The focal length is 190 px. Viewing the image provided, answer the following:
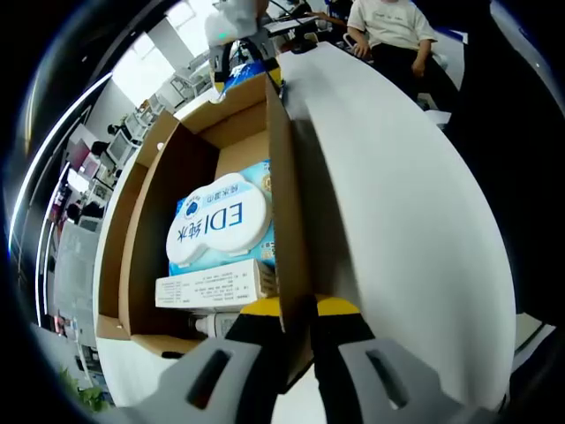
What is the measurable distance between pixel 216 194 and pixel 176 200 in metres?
0.093

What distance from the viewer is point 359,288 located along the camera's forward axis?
14.1 cm

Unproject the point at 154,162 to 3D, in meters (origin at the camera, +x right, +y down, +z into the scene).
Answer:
(-0.254, -0.091, 0.253)

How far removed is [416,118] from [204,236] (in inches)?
11.25

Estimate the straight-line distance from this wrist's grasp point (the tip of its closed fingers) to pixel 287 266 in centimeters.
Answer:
3.1

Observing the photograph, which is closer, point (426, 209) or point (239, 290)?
point (239, 290)

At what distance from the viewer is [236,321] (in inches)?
2.93

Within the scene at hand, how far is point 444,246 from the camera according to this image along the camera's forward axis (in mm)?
126

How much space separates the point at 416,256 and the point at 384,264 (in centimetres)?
3.1

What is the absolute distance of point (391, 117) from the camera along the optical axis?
20.5 centimetres

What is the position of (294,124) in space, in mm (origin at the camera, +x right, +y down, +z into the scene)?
(-2, -133, 257)

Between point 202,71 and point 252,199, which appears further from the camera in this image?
point 202,71

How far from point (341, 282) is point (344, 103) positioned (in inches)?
9.90

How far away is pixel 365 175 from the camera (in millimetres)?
184

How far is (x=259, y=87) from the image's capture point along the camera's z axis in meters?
0.203

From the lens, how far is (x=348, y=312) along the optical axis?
83 millimetres

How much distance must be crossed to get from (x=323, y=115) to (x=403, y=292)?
0.816ft

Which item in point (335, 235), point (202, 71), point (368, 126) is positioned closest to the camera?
point (335, 235)

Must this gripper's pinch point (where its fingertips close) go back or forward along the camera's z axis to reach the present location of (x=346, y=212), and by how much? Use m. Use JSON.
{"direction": "forward", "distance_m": 0.050}

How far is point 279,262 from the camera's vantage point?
92 mm

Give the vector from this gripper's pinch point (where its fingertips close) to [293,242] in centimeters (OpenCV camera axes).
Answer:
(0.1, -3.1, 0.2)

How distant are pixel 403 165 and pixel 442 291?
0.134 m

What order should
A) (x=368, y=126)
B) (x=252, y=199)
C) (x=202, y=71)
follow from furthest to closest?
(x=202, y=71) → (x=368, y=126) → (x=252, y=199)

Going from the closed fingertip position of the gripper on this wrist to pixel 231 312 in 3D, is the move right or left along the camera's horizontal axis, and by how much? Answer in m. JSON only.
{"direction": "left", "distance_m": 0.049}

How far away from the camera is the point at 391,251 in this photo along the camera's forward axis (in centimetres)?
14.4

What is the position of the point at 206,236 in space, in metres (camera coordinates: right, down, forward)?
(-0.069, 0.017, 0.132)

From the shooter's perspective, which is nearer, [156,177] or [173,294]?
[173,294]
